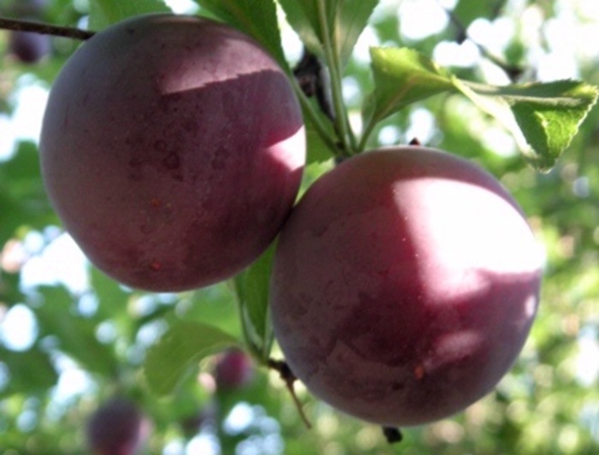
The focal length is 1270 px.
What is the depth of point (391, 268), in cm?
16.9
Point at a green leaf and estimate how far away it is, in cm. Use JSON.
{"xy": [507, 104], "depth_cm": 17.2}
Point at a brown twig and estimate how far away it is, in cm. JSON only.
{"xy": [289, 385], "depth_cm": 20.4}
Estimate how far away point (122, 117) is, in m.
0.163
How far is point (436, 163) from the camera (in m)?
0.180
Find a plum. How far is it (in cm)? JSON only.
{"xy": [404, 285], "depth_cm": 16.9}
